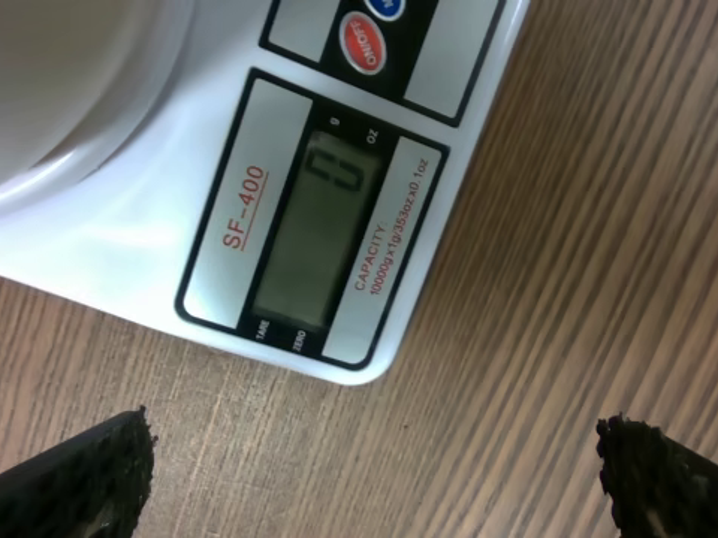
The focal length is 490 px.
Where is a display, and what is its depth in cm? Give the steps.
Location: (316, 248)
Edges: (288, 321), (349, 144)
Span in the image = sqrt((349 - 288)**2 + (321 - 144)**2) = 187 px
Physical span ~ 5.0 cm
Distance = focal length * physical span / span in the image = 490 * 5.0 / 187 = 13.1 cm
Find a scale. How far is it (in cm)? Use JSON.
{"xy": [246, 236], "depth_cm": 12.8}
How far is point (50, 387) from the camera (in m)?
0.153
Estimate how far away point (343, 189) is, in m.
0.130
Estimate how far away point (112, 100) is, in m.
0.112
